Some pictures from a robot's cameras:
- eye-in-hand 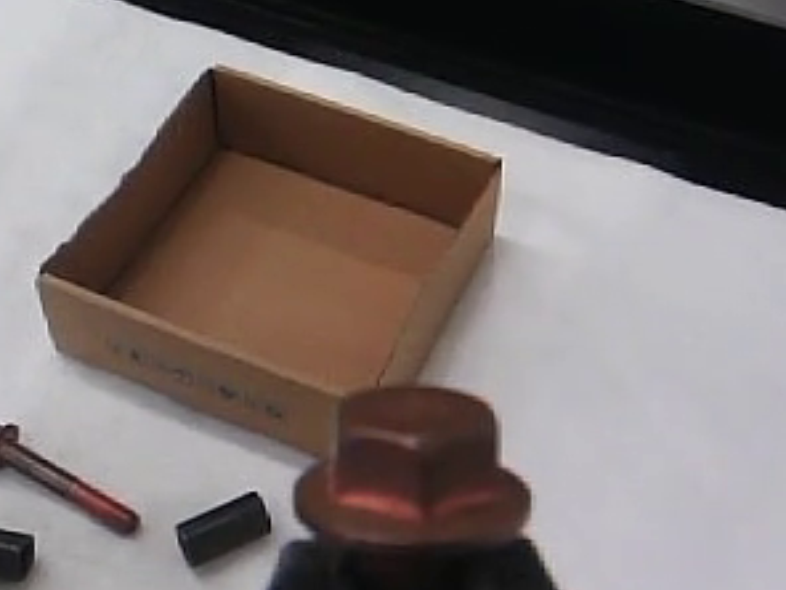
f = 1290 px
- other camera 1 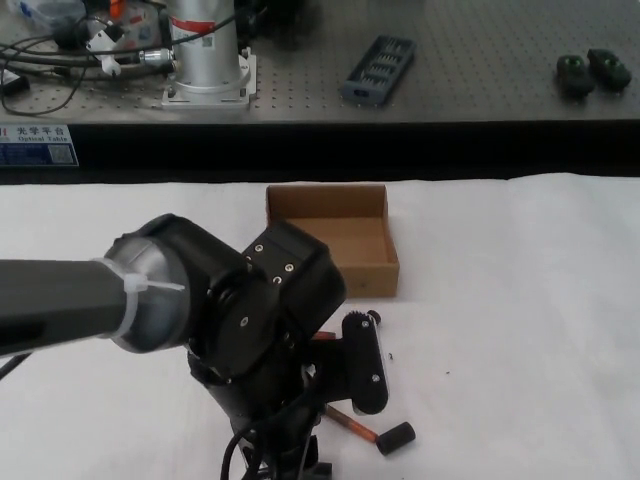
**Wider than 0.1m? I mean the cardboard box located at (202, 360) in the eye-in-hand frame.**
yes

